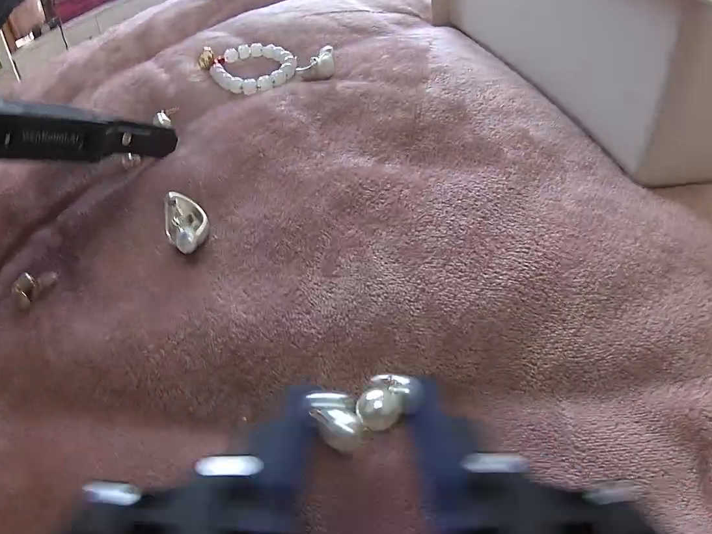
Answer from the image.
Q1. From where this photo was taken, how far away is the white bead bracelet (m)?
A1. Approx. 0.231 m.

